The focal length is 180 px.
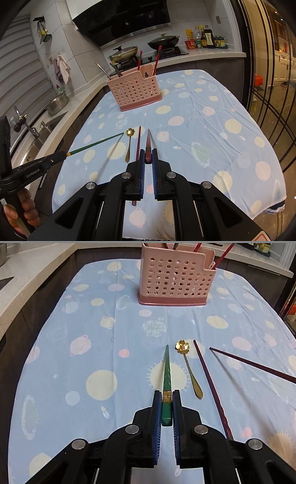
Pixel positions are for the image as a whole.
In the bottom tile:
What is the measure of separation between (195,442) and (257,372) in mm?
306

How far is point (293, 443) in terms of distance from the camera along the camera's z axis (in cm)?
20.6

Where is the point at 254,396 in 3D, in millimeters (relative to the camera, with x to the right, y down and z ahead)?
(189, 63, 270)

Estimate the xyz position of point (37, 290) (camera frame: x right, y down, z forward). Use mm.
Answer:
(-349, -213, 431)

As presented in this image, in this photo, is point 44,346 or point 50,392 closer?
point 50,392

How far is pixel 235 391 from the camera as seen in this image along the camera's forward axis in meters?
0.28

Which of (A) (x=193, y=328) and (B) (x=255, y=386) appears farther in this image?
(A) (x=193, y=328)

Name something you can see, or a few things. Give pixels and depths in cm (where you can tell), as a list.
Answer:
- spotted blue cloth (80, 341): 32.3 cm
- green chopstick (166, 375)
- gold flower-headed spoon (189, 367): 30.5 cm

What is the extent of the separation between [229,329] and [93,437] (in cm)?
36.4

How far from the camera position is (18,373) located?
1.236 feet

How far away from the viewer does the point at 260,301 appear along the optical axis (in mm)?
505

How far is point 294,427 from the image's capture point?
0.23 metres

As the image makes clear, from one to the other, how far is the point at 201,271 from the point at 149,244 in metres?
0.14

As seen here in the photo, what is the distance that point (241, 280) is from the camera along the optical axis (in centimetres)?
59.1

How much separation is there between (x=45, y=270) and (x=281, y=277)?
128.9 cm

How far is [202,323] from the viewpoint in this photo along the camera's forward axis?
15.09 inches

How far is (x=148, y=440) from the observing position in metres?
0.07

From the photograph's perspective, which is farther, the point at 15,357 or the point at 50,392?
the point at 15,357
